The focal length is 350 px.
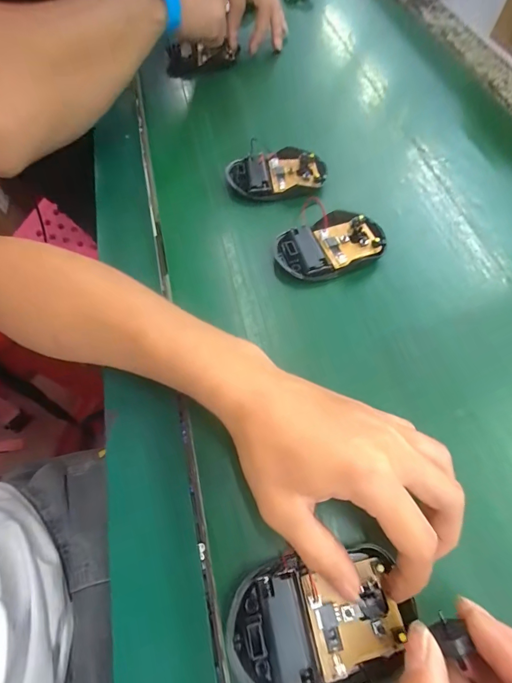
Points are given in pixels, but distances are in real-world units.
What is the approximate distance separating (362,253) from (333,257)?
0.084 feet

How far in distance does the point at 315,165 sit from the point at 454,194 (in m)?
0.138

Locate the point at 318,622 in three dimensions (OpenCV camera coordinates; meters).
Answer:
(0.032, 0.145, 0.184)

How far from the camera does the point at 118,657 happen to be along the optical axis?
0.218m

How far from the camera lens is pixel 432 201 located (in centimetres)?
34.0

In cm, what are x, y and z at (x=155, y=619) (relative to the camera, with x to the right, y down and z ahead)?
(-6.5, 17.9, 23.0)

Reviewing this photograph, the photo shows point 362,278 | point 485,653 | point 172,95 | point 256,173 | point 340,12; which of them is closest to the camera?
point 485,653

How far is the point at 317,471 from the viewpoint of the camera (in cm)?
16.6

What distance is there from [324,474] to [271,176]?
0.289 meters

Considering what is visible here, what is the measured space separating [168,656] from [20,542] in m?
0.191

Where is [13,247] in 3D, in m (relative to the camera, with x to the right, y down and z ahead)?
(-0.169, -0.066, 0.248)

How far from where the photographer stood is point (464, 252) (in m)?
0.310

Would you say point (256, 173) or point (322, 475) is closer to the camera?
point (322, 475)

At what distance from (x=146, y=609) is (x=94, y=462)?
0.243m

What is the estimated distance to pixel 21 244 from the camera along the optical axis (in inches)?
9.93

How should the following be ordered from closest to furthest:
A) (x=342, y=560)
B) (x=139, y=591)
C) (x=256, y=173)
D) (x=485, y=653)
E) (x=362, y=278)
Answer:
(x=485, y=653) → (x=342, y=560) → (x=139, y=591) → (x=362, y=278) → (x=256, y=173)

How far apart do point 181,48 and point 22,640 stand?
2.078ft

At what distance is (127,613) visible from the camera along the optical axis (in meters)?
0.230

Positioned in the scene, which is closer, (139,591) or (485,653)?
(485,653)

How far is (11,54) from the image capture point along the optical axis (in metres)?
0.243

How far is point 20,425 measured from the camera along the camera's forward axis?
62.3cm

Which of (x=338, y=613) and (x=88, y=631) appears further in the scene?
(x=88, y=631)

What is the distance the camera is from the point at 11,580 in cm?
29.4
